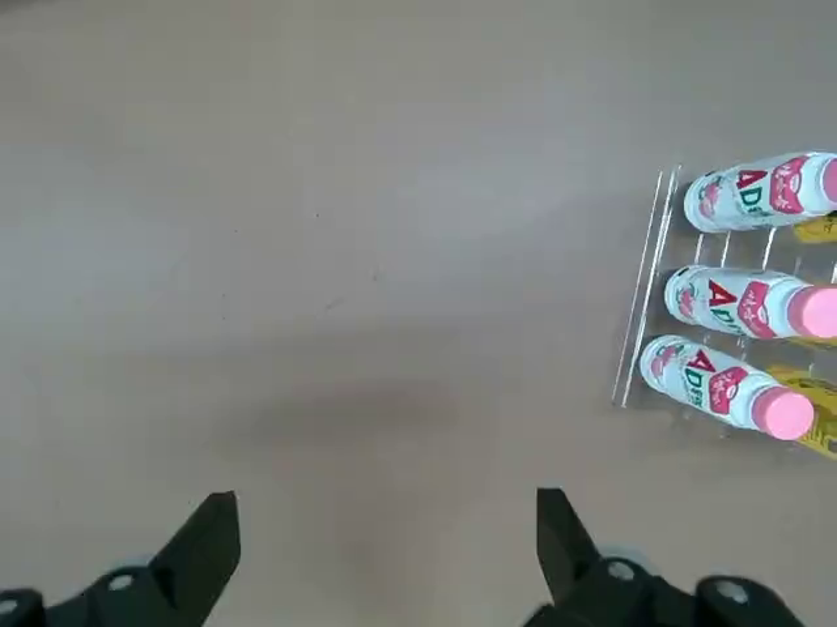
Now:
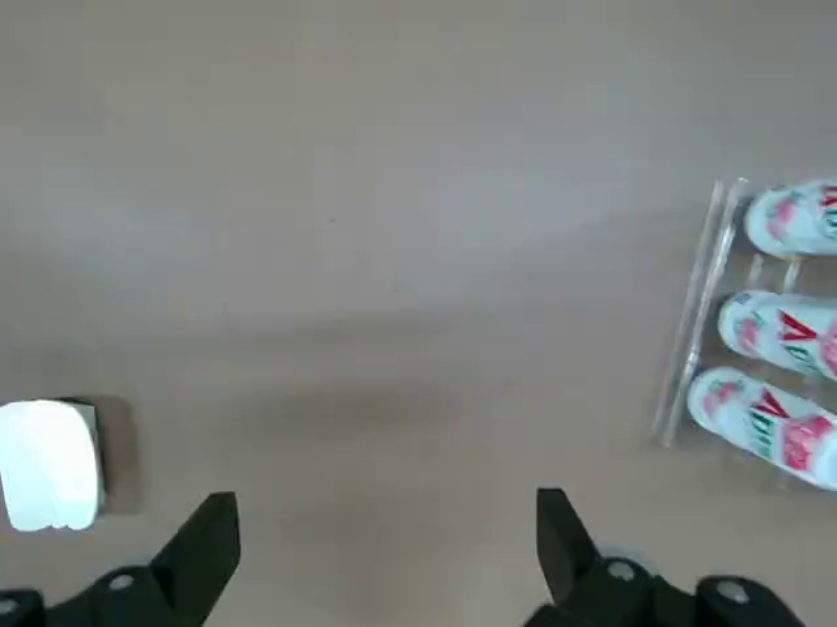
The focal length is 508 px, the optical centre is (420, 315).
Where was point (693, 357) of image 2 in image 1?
[644, 327]
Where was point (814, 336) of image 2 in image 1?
[734, 299]
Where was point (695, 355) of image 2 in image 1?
[645, 326]
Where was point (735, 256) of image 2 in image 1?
[681, 235]
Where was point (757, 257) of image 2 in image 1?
[700, 236]
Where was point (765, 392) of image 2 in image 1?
[700, 352]
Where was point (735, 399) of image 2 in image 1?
[676, 360]
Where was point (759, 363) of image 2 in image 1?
[697, 328]
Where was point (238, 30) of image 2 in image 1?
[223, 45]
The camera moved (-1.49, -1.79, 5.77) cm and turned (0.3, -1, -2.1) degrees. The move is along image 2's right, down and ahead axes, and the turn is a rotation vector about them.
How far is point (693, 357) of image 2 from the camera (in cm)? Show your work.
In image 1: (644, 327)
Lens distortion: small
Corrected for the turn = (644, 327) rotated by (-0.3, 1, 2.1) degrees = (654, 338)
Parallax in x = 654 - 693 = -39 px
Pixels from centre = 654 - 420 = 234 px
Depth = (focal length * move right - pixels from centre * move ahead) / parallax = (508 * (-1.49) - 234 * 5.77) / (-39) = (-756.92 - 1350.18) / (-39) = -2107.1 / (-39) = 54.0 cm
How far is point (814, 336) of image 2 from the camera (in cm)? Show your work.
In image 1: (734, 299)
Lens distortion: small
Corrected for the turn = (734, 299) rotated by (-0.3, 1, 2.1) degrees = (747, 313)
Parallax in x = 747 - 814 = -67 px
Pixels from centre = 747 - 420 = 327 px
Depth = (focal length * move right - pixels from centre * move ahead) / parallax = (508 * (-1.49) - 327 * 5.77) / (-67) = (-756.92 - 1886.79) / (-67) = -2643.71 / (-67) = 39.5 cm
